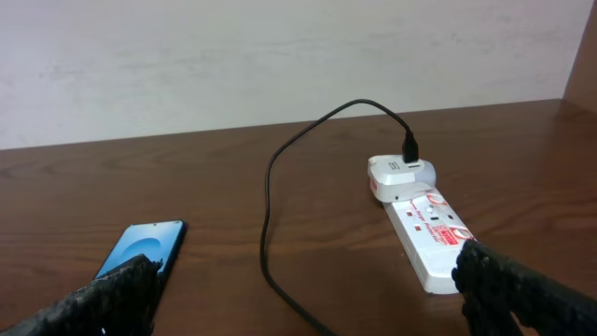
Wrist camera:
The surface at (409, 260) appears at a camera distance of 0.299 meters.
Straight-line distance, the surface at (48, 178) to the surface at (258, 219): 0.395 meters.
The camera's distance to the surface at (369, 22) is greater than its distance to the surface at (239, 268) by 0.215 meters.
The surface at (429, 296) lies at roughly 0.264 meters from the camera.
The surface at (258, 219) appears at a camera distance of 0.373 meters.
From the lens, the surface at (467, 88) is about 0.596 meters away.
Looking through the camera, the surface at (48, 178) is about 0.503 meters away.
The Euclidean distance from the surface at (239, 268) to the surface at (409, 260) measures 0.172 meters.
